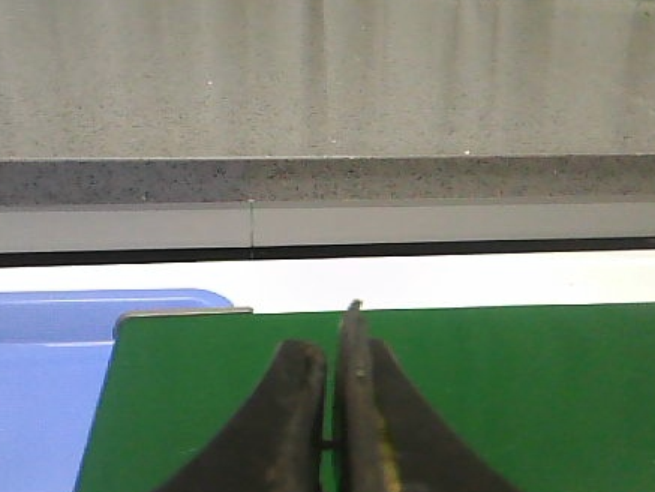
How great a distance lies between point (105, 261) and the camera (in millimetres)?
624

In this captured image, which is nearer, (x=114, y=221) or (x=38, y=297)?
(x=38, y=297)

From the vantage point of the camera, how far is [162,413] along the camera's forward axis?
37.3 cm

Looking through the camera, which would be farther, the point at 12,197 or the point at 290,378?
the point at 12,197

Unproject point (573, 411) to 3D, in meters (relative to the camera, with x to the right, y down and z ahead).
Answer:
(0.123, 0.083, 0.372)

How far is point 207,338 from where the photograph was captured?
1.381 ft

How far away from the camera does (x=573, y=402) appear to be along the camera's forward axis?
0.378 meters

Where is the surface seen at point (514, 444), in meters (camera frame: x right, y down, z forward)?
(0.089, 0.094, 0.353)

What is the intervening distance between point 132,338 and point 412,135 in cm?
31.4

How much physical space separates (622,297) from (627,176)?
0.104 meters

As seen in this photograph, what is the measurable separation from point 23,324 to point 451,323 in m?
0.294

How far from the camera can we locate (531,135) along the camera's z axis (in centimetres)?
63.3

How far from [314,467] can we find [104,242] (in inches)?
21.68

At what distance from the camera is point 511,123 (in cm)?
65.9

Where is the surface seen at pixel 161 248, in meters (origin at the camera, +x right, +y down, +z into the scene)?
(-0.139, 0.002, 0.619)

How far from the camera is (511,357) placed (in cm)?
40.8

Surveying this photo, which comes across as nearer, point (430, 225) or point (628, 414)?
point (628, 414)

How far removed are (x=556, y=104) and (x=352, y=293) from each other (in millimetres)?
296

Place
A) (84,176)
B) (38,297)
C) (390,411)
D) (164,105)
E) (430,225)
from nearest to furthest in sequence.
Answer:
1. (390,411)
2. (38,297)
3. (84,176)
4. (430,225)
5. (164,105)

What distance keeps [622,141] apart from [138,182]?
0.404 m

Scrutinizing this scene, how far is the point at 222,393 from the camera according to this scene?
385mm

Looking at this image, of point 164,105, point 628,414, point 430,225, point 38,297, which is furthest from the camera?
point 164,105

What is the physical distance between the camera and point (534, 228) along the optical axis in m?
0.629
